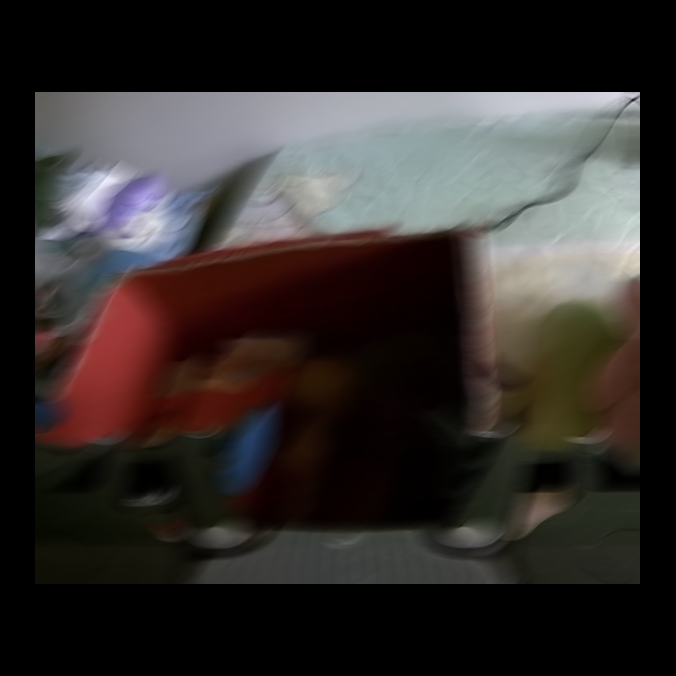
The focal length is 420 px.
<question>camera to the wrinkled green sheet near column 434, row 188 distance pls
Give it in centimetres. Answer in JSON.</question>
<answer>{"result_cm": 49.6}</answer>
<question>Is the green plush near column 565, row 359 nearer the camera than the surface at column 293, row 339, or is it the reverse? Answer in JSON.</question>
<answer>{"result": "green plush near column 565, row 359"}</answer>
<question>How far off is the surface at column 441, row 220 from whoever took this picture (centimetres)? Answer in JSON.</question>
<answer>{"result_cm": 45.7}</answer>
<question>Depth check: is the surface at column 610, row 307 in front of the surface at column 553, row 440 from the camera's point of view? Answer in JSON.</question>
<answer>{"result": false}</answer>
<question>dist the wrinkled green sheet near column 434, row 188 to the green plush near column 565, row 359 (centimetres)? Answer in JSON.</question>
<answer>{"result_cm": 32.3}</answer>
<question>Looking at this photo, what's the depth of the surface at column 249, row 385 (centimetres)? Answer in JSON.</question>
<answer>{"result_cm": 33.4}</answer>
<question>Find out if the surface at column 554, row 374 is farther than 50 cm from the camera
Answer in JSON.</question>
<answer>{"result": false}</answer>
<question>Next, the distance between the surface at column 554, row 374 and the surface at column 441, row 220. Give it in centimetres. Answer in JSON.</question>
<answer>{"result_cm": 26.4}</answer>
